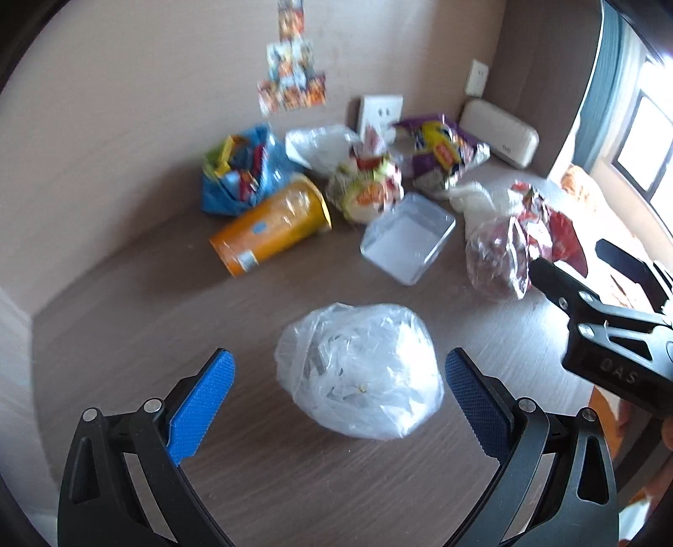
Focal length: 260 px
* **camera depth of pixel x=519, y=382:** 16.3 cm.
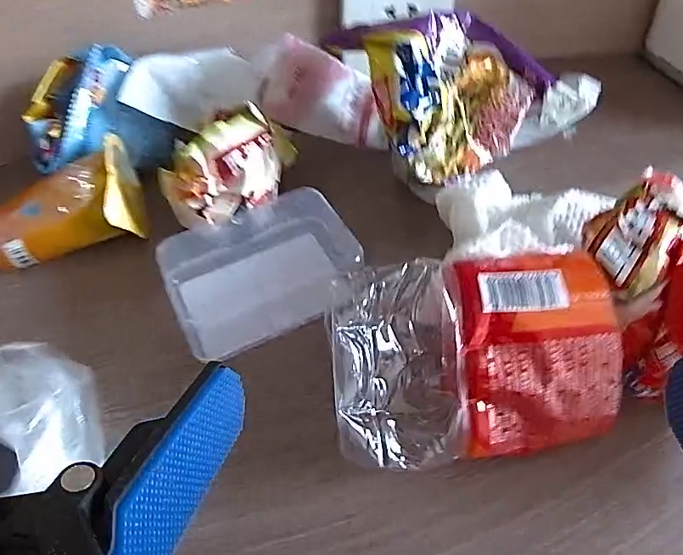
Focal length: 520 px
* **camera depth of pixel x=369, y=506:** 17.8 cm.
